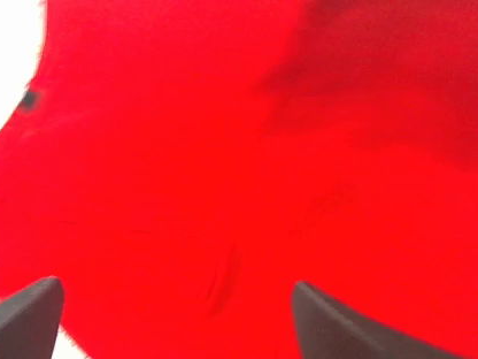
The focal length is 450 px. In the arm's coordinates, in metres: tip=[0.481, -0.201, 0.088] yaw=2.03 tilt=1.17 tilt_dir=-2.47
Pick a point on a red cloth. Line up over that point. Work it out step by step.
Red cloth: pixel (249, 125)
Going straight down, the gripper lands at: (236, 304)
Offset right in the image ≈ 0.010 m
Offset up in the image ≈ 0.084 m
Image right, in the arm's axes = (cos(yaw), sin(yaw)) = (cos(2.03), sin(2.03)) = (-0.443, 0.896)
Image up, in the arm's axes = (-sin(yaw), cos(yaw)) = (-0.896, -0.443)
Move = offset right * image right + offset up * image up = 0.010 * (-0.443, 0.896) + 0.084 * (-0.896, -0.443) = (-0.080, -0.028) m
Target = tip + move = (0.481, -0.201) + (-0.080, -0.028) = (0.401, -0.229) m
Length of the move = sqrt((-0.080)^2 + (-0.028)^2) = 0.085 m
Lined up before moving (within 0.02 m)? 0.085 >= 0.02, so no
